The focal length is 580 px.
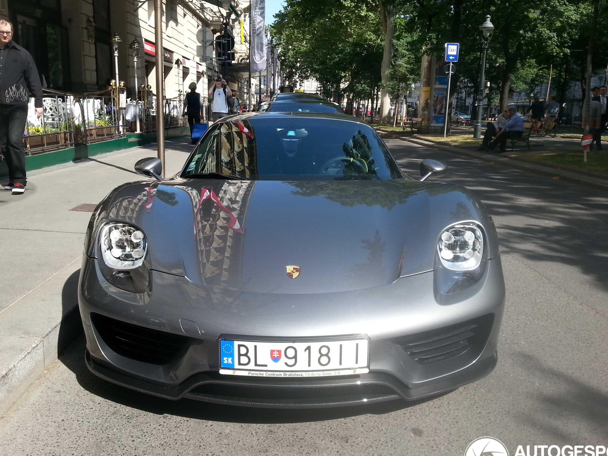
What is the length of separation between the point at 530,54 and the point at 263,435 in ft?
127

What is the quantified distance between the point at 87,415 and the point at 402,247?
1578 millimetres

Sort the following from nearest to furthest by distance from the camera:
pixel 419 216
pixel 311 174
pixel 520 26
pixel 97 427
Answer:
pixel 97 427, pixel 419 216, pixel 311 174, pixel 520 26

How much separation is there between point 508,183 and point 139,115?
10212 mm

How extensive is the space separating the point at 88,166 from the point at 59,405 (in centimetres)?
857

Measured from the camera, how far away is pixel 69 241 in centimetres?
497

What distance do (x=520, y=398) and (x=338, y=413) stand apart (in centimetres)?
87

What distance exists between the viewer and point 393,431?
2416mm

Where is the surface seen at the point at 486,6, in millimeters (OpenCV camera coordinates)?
(7274, -8824, 23267)

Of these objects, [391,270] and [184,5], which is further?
[184,5]

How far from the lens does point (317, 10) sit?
1411 inches

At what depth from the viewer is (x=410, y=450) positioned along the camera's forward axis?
2277mm

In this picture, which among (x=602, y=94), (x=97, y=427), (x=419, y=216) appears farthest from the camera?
(x=602, y=94)

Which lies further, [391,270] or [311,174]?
[311,174]

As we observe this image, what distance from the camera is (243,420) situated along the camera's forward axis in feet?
8.13

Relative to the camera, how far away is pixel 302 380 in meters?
2.19

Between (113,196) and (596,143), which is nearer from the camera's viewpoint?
(113,196)

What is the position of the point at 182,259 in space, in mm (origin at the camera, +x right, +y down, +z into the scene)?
(-531, 139, 2522)

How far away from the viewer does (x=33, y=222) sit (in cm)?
569

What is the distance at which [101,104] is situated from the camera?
12.8m

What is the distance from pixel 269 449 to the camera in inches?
89.3

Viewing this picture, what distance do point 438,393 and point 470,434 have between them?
9.4 inches

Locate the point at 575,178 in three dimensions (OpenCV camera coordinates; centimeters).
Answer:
(495, -91, 1059)
